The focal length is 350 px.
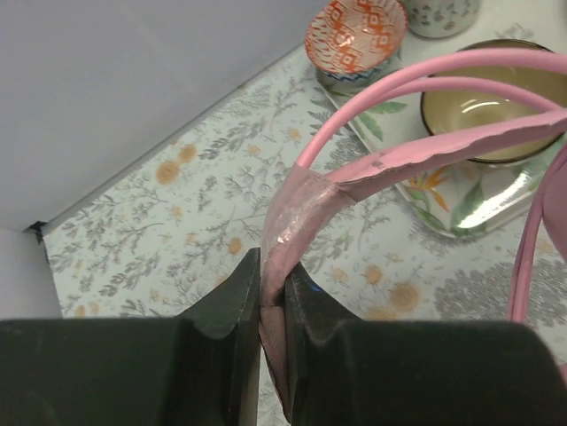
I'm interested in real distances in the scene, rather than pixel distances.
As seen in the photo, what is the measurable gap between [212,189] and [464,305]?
1.095ft

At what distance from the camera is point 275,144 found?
46.8 centimetres

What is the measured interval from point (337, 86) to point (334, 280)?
0.251 metres

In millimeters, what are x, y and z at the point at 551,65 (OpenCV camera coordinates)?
(99, -54, 124)

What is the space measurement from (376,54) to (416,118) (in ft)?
0.331

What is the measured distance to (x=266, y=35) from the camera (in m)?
0.486

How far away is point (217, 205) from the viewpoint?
0.471 m

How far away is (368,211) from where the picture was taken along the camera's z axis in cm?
40.5

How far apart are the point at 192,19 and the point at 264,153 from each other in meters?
0.184

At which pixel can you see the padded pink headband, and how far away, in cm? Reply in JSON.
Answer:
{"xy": [425, 143], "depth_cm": 11.2}

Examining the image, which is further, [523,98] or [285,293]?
[523,98]

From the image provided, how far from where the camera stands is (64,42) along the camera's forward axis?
0.376 metres

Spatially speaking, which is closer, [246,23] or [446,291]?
[446,291]

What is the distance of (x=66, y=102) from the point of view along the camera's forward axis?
43.1cm

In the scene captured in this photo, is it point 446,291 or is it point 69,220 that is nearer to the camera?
point 446,291

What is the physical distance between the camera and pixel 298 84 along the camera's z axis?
1.588ft

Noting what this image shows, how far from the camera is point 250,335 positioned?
8.2 centimetres

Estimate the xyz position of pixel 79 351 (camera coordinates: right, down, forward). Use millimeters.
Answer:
(-19, 13, 32)
